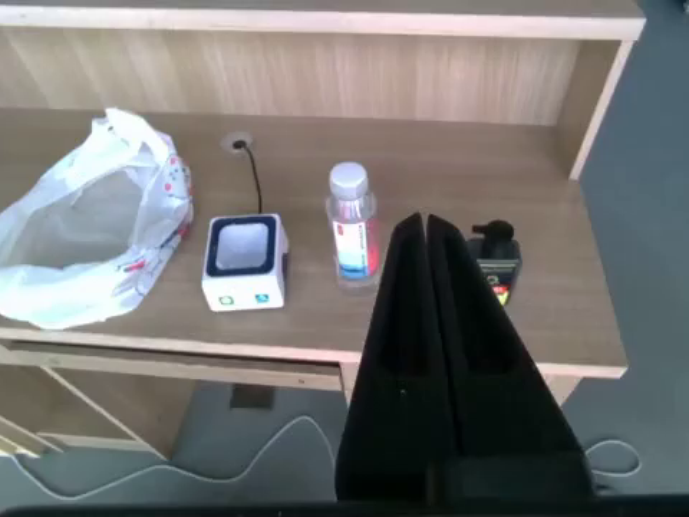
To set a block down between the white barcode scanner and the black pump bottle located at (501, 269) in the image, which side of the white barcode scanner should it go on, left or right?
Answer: right
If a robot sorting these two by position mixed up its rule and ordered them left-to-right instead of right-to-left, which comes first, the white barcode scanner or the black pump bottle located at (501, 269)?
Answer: the white barcode scanner
